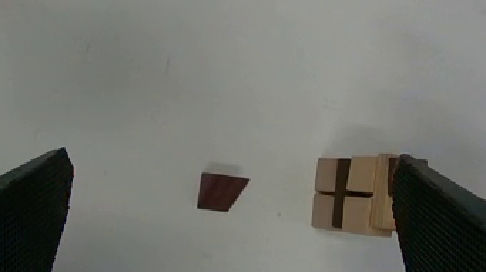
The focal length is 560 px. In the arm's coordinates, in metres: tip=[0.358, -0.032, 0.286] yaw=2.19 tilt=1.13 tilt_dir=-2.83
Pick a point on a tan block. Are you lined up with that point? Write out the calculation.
Tan block: pixel (358, 207)
Going straight down, the gripper lands at: (27, 169)
Offset right in the picture ≈ 0.249 m
Offset up in the picture ≈ -0.026 m
Picture right, in the arm's axes = (cos(yaw), sin(yaw)) = (cos(2.19), sin(2.19)) = (-0.580, 0.814)
Picture up, in the arm's axes = (-sin(yaw), cos(yaw)) = (-0.814, -0.580)
Move = offset right × picture right + offset up × picture up = 0.249 × (-0.580, 0.814) + (-0.026) × (-0.814, -0.580) = (-0.123, 0.218) m
New position = tip + move = (0.358, -0.032) + (-0.123, 0.218) = (0.235, 0.186) m
Length of the move = √((-0.123)² + 0.218²) = 0.250 m
Lined up (within 0.02 m)? 0.250 ≥ 0.02, so no
